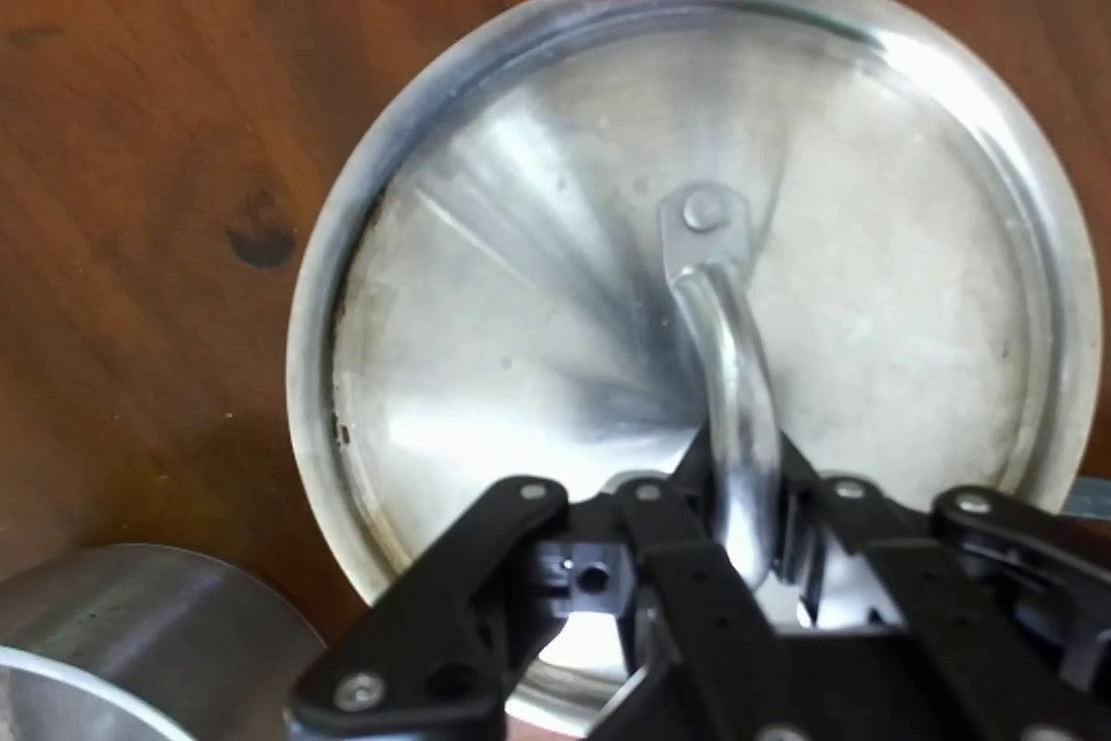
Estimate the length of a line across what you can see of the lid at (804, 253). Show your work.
Real size: about 17.4 cm
Edges: (292, 320), (1081, 217)
Size in pixels = sqrt((1081 - 292)^2 + (320 - 217)^2) = 796 px
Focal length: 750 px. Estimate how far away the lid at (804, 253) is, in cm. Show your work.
Depth = focal length * real size / size in pixels = 750 * 17.4 / 796 = 16.4 cm
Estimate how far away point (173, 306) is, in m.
0.231
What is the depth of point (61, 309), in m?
0.233
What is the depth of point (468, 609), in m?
0.097
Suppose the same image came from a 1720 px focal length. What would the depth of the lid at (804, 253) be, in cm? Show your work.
Depth = focal length * real size / size in pixels = 1720 * 17.4 / 796 = 37.6 cm
